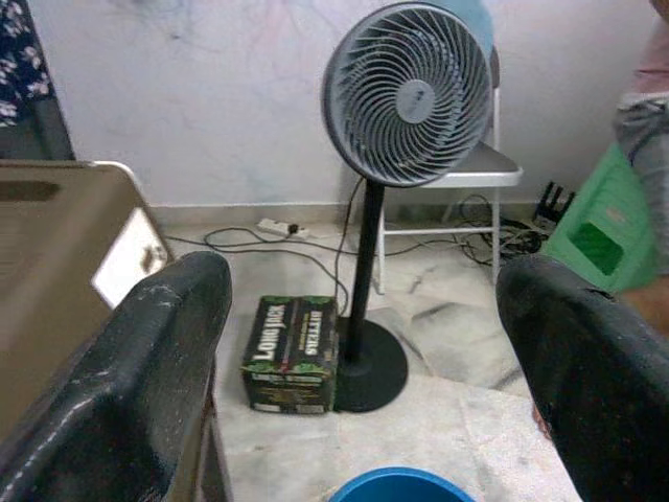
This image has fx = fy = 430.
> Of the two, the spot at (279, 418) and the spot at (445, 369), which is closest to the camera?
The spot at (279, 418)
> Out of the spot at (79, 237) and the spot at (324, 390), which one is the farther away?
The spot at (324, 390)
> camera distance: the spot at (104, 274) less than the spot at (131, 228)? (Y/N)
Y
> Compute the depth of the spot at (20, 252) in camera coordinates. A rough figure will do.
24cm
